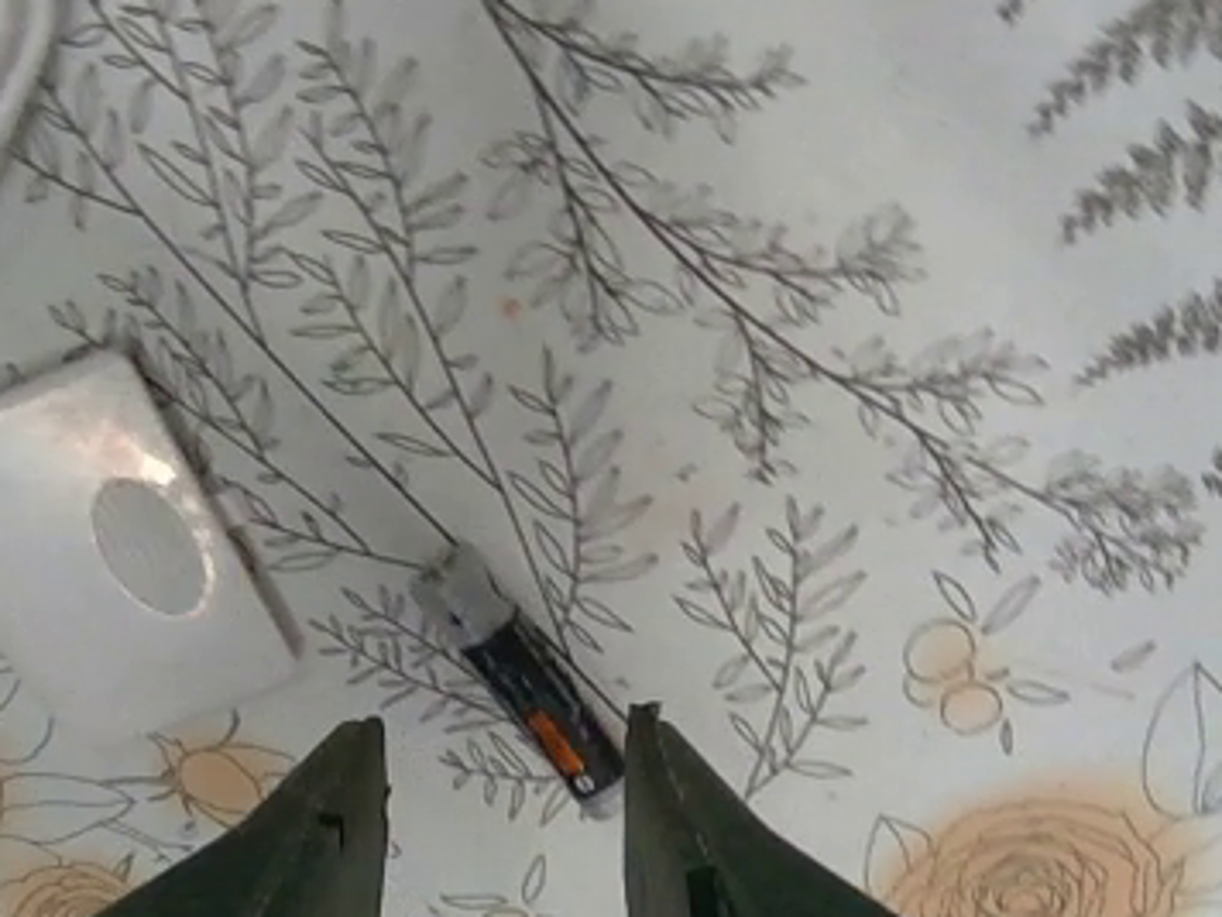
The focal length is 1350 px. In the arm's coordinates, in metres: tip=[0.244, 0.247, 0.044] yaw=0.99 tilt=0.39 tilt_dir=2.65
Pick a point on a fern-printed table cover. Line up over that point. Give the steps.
Fern-printed table cover: pixel (952, 228)
Where the gripper would land: (515, 608)
Offset right in the picture ≈ 0.049 m
Offset up in the picture ≈ 0.050 m
Picture right, in the arm's axes = (cos(yaw), sin(yaw)) = (cos(0.99), sin(0.99)) = (0.549, 0.836)
Picture up, in the arm's axes = (-sin(yaw), cos(yaw)) = (-0.836, 0.549)
Move = offset right × picture right + offset up × picture up = 0.049 × (0.549, 0.836) + 0.050 × (-0.836, 0.549) = (-0.015, 0.068) m
Target = tip + move = (0.244, 0.247) + (-0.015, 0.068) = (0.229, 0.315) m
Distance to move = √((-0.015)² + 0.068²) = 0.070 m
Lined up before the move (within 0.02 m)? 0.070 ≥ 0.02, so no
